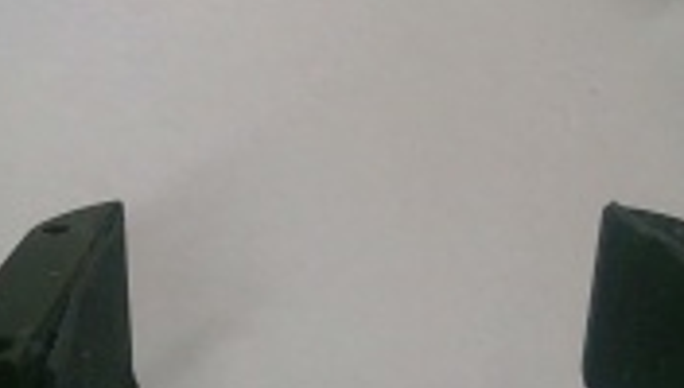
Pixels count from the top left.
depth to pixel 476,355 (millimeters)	187
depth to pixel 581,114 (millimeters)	254
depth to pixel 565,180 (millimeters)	234
